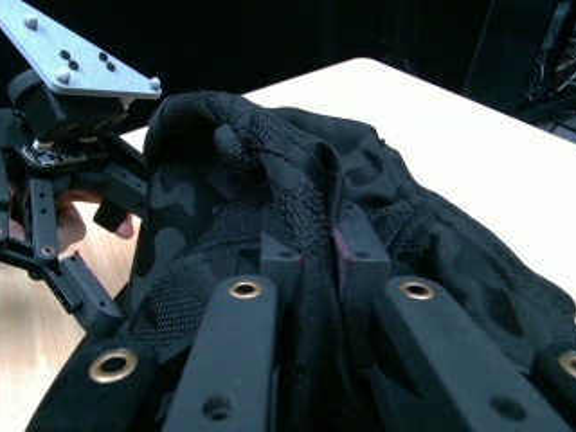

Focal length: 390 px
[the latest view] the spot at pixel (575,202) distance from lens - 38 centimetres.
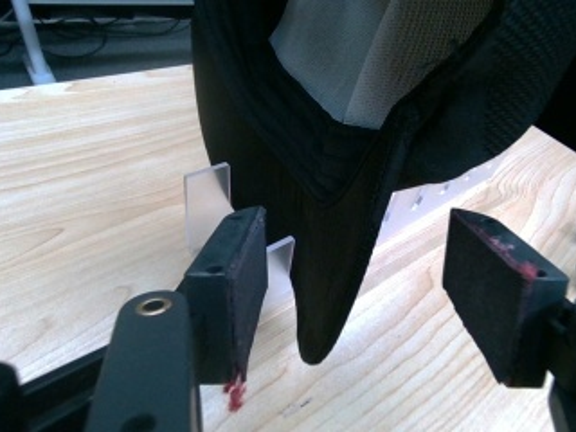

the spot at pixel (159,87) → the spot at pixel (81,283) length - 23 centimetres.
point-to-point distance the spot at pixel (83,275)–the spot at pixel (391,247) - 21 centimetres.
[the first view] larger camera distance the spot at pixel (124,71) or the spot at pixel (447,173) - The spot at pixel (447,173).
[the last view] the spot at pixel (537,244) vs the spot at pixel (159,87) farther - The spot at pixel (159,87).
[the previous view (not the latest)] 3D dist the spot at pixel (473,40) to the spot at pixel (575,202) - 138 centimetres.
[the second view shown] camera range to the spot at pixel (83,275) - 24 centimetres.
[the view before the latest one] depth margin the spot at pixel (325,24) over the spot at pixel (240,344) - 121 centimetres.
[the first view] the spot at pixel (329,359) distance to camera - 8 centimetres.
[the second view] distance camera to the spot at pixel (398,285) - 28 centimetres.
